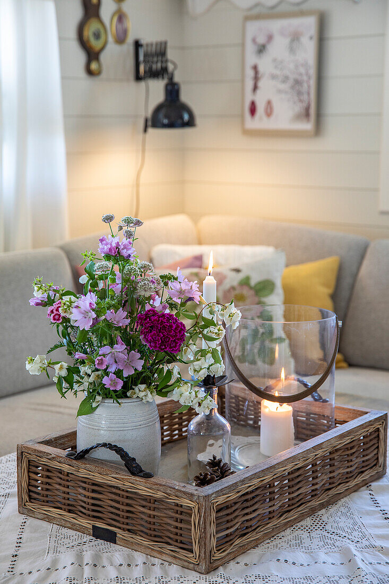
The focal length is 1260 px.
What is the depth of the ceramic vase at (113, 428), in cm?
236.5
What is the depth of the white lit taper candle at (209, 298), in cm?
247.1
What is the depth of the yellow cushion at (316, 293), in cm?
418.8
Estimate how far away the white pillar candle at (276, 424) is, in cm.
258.0
